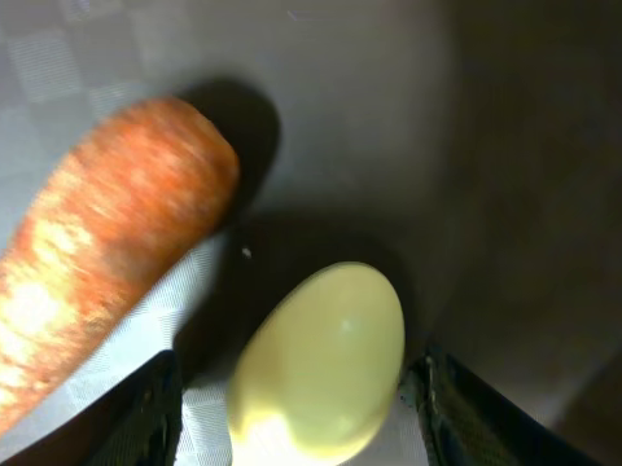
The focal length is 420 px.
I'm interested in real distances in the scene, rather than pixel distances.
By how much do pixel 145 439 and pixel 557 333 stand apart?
8.9 cm

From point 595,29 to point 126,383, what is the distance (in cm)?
11.0

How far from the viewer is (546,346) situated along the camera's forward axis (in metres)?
0.097

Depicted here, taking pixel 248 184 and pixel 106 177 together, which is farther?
pixel 248 184

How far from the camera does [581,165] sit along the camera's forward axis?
8.7cm

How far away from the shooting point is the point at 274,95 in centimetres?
8.3

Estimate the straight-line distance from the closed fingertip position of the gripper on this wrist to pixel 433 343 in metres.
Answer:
0.033

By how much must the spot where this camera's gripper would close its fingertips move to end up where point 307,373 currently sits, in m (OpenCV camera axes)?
(0.004, -0.005, -0.007)

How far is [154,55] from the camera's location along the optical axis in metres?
0.080

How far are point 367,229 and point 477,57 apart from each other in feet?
0.130

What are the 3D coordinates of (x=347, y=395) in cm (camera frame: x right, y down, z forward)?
(0.8, 3.4, 8.9)

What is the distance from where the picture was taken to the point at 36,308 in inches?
2.58

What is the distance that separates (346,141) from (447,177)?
0.022 metres

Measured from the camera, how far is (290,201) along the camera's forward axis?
0.088m

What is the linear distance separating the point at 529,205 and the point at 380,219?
0.102ft

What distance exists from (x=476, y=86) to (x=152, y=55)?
6.4 centimetres

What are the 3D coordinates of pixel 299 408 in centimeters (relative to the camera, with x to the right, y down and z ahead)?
(-0.2, 3.7, 8.8)

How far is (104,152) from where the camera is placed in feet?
0.203

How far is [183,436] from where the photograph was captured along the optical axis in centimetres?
10.1

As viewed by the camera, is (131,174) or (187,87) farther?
(187,87)

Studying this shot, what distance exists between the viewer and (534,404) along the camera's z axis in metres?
0.100

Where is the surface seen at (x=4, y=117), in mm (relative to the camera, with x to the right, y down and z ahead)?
(-62, -24, 82)

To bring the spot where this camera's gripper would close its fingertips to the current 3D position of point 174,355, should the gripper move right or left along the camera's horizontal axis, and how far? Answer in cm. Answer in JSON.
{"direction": "left", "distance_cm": 2.5}

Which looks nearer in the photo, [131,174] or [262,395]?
[131,174]
